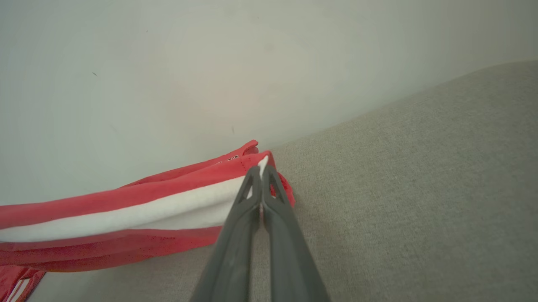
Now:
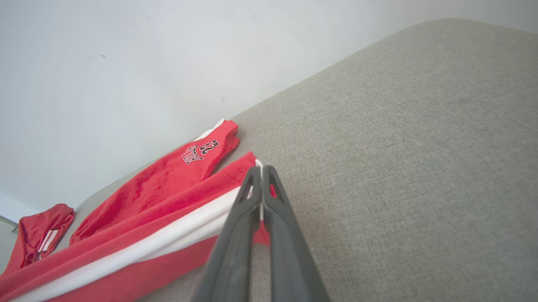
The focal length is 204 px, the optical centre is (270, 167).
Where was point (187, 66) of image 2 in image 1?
[197, 99]
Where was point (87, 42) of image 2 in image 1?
[84, 68]
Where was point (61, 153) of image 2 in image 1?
[59, 179]
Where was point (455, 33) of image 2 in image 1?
out of view
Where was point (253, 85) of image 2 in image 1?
[274, 123]
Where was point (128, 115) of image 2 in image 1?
[130, 147]
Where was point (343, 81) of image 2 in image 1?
[414, 159]
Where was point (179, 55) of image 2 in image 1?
[188, 87]
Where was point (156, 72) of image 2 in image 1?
[161, 104]
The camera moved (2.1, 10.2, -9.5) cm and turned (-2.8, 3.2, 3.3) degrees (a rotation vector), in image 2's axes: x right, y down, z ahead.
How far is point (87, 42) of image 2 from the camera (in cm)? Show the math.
In image 1: (84, 68)
Lens distortion: too large to triangulate
Estimated depth: about 48.1 cm
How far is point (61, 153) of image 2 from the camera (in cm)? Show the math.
In image 1: (59, 179)
Lens distortion: too large to triangulate
Estimated depth: about 70.7 cm
